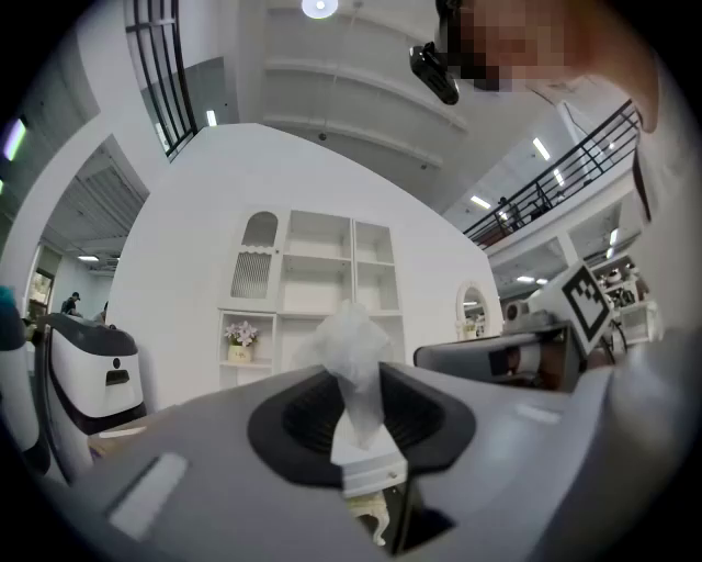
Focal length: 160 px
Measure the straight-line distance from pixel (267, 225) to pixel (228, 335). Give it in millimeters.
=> 632
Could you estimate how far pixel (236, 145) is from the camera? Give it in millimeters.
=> 1308
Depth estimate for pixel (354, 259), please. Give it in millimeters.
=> 983
